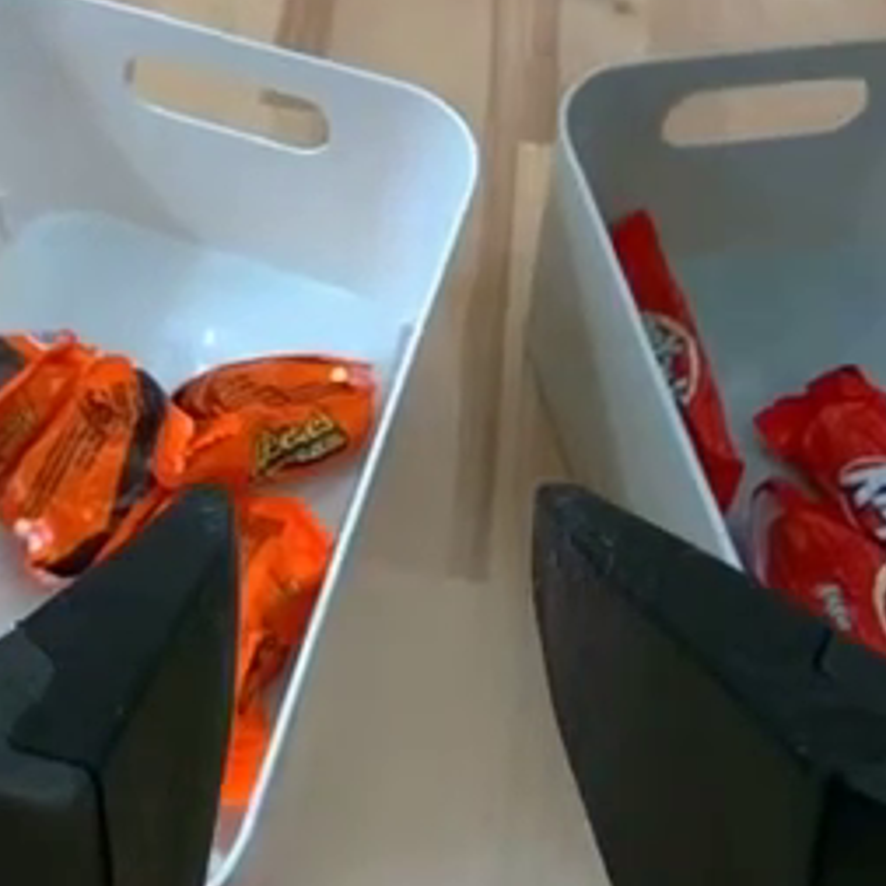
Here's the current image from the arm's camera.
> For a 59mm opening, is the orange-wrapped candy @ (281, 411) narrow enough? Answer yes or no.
Yes.
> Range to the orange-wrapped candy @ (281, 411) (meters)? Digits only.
0.287
